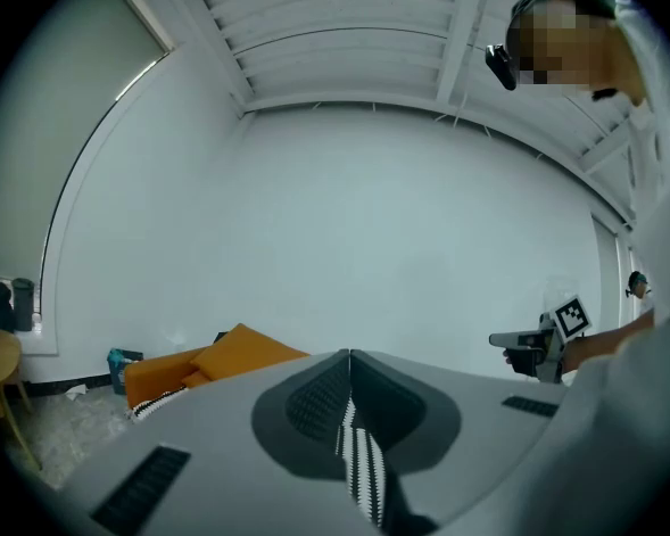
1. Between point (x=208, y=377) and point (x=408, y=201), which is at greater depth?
Point (x=408, y=201)
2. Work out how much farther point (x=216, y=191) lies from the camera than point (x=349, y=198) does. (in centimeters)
Roughly 20.5 centimetres
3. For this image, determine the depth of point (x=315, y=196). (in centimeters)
Roughly 108.0 centimetres
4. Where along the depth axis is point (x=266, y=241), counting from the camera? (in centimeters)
Roughly 108.2 centimetres
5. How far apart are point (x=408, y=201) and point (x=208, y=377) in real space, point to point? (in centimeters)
Roughly 152.2 centimetres
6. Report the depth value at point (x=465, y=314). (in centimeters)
Roughly 80.4 centimetres
